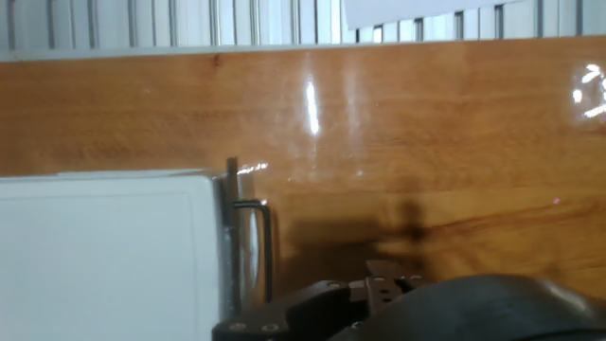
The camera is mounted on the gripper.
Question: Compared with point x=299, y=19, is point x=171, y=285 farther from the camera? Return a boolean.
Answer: False

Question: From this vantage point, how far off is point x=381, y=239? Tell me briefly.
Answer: From the viewpoint of this photo, point x=381, y=239 is 19.3 in away.

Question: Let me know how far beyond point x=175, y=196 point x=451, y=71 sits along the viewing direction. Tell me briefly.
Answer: Relative to the camera, point x=451, y=71 is deeper than point x=175, y=196 by 7.7 in.

